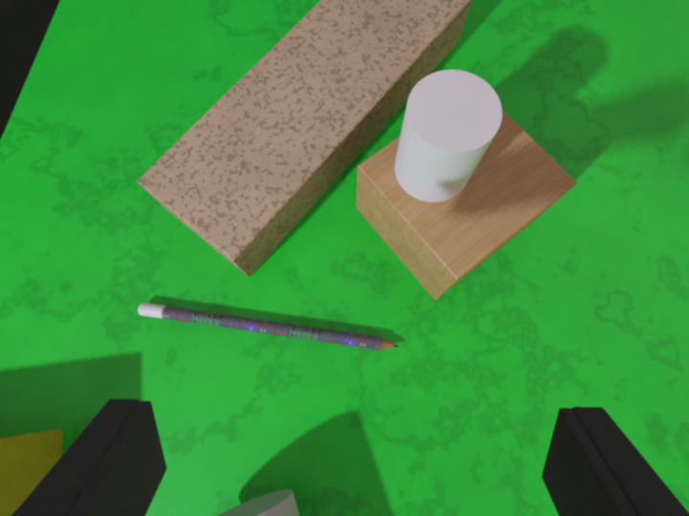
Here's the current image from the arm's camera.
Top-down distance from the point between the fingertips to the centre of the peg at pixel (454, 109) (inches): 4.7
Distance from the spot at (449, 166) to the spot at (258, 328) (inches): 5.3
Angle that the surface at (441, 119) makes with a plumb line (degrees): 90
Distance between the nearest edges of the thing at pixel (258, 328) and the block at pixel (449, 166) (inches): 1.3
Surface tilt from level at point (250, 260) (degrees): 90
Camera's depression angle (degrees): 74
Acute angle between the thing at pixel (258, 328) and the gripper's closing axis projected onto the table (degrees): 7
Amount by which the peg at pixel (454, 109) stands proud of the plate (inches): 1.9
